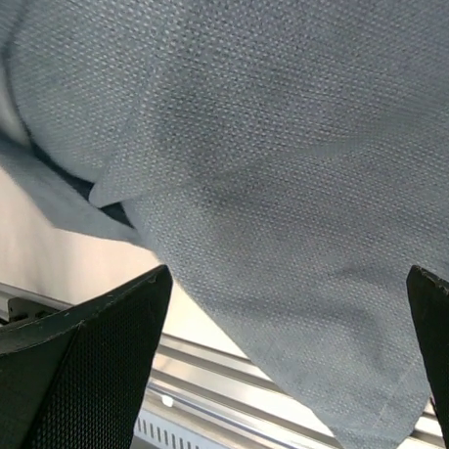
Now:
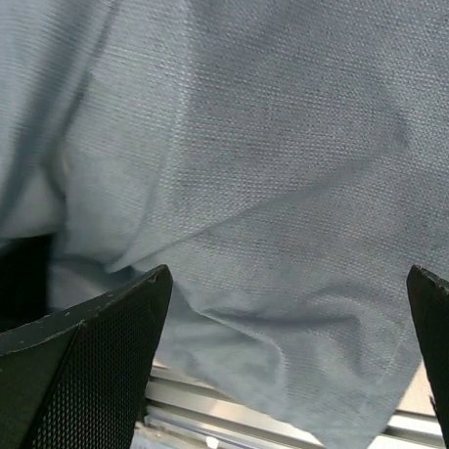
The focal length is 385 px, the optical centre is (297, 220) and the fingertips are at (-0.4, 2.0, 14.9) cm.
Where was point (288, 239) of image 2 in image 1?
[304, 204]
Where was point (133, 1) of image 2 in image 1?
out of view
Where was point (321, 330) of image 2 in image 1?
[332, 324]
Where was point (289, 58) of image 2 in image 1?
out of view
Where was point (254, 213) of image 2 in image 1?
[267, 167]
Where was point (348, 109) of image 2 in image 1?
[408, 38]
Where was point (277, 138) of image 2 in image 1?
[311, 66]
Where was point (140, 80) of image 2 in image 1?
out of view
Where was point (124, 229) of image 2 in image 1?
[91, 163]
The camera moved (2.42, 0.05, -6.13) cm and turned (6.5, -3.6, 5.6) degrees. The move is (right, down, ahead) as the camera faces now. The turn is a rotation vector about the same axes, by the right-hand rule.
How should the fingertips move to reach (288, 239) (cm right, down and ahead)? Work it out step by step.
In image 1: (304, 204)
Lens distortion: small
Without the rotation = (304, 204) rotated by (-6.5, 3.6, -5.6) degrees = (329, 246)
Disparity in x = 329 - 288 = 41 px
Pixels from centre = 329 - 297 = 32 px
Depth = (focal length * move right - pixels from centre * move ahead) / disparity = (385 * 2.42 - 32 * (-6.13)) / 41 = (931.7 - (-196.16)) / 41 = 1127.86 / 41 = 27.5 cm
Right of the camera = (x - centre x) * depth / focal length = (288 - 297) * 27.5 / 385 = -0.6 cm
Down from the camera = (y - centre y) * depth / focal length = (239 - 220) * 27.5 / 385 = 1.4 cm
From the fingertips = (right, down, depth) - fingertips = (-0.6, 1.4, 27.5) - (-0.4, 2.0, 14.9) = (-0.2, -0.6, 12.6) cm
Between the fingers? no
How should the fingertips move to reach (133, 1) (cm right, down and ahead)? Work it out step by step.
In image 1: out of view, so can't triangulate
Depth ≈ 20.9 cm
Right of the camera ≈ -9.0 cm
Down from the camera ≈ -12.1 cm
From the fingertips = (right, down, depth) - fingertips = (-9.0, -12.1, 20.9) - (-0.4, 2.0, 14.9) = (-8.6, -14.1, 6.0) cm
Between the fingers? no
